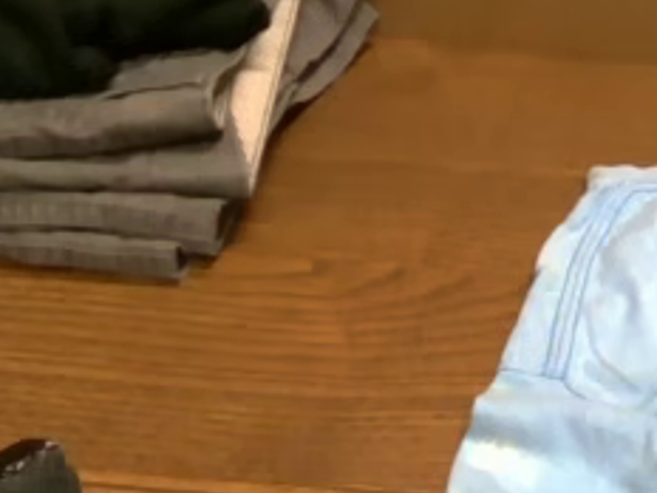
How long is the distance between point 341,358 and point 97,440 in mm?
87

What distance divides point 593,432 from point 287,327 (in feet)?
0.41

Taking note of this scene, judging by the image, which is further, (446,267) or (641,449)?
(446,267)

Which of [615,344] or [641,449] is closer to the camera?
[641,449]

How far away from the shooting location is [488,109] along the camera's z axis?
0.52m

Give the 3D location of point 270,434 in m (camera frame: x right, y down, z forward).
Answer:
(-0.018, 0.064, 0.331)

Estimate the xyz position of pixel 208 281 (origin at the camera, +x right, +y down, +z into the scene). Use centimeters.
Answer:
(-4.7, 1.4, 40.2)

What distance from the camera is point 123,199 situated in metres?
0.40

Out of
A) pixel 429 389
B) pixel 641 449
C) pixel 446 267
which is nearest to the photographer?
pixel 641 449

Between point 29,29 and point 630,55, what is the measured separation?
1.194ft

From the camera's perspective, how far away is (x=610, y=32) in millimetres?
574

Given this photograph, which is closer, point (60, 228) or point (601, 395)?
point (601, 395)

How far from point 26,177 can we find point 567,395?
23.2cm

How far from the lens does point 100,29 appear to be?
42.3 cm

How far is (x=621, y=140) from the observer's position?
0.49m

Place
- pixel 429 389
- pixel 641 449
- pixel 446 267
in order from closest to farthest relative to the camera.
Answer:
pixel 641 449
pixel 429 389
pixel 446 267

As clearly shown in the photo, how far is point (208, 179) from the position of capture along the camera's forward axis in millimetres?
400

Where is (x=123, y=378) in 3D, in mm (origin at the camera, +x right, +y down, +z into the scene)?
(-71, 46, 358)

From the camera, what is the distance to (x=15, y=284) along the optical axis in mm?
406

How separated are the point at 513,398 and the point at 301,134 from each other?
0.22 m

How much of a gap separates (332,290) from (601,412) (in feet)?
0.41

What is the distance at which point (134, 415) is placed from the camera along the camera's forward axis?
34.3 cm

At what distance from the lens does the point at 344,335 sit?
0.37 m
